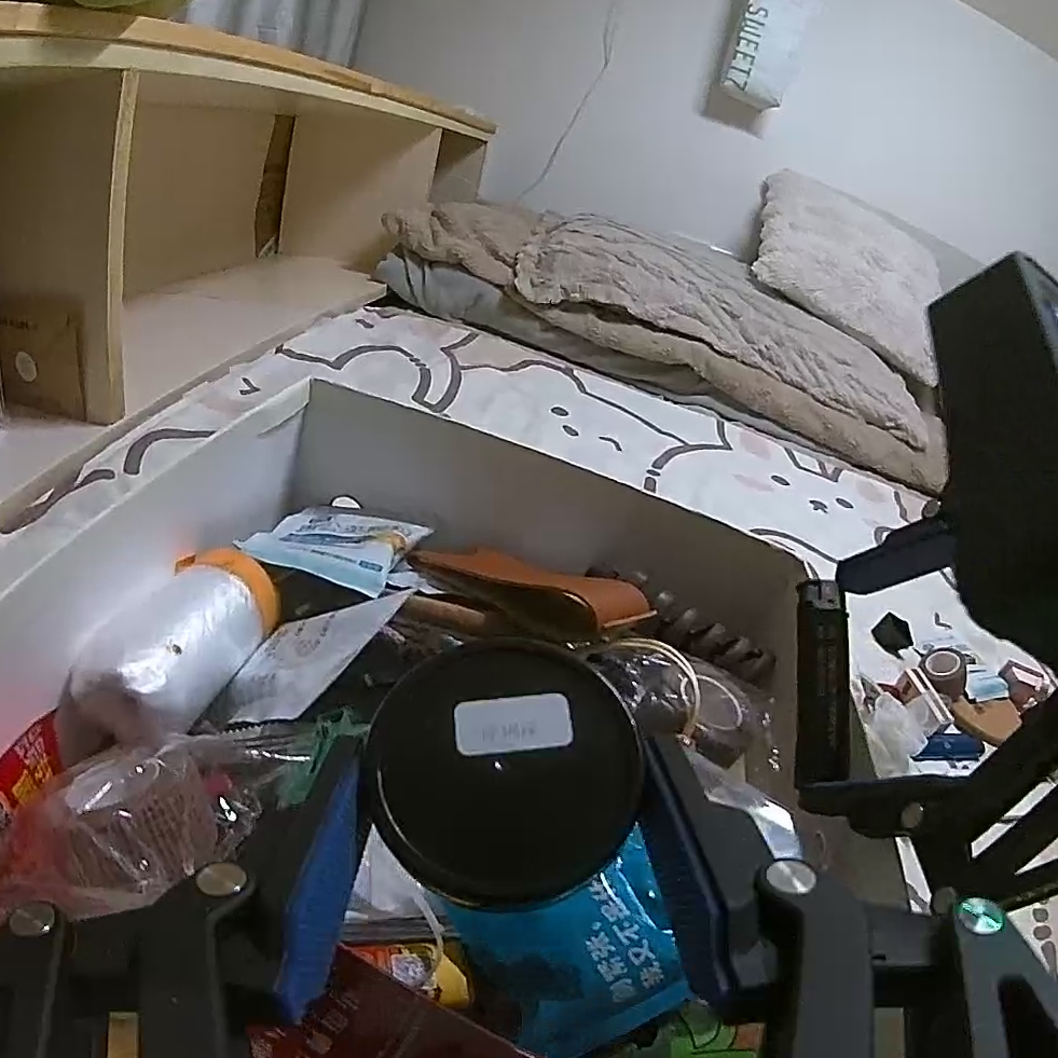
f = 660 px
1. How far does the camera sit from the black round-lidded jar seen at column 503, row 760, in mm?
109 mm
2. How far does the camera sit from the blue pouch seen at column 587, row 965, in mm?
139 mm
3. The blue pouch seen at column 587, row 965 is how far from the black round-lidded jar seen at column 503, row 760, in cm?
7.1 cm
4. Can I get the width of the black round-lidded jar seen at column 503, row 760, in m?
0.047 m
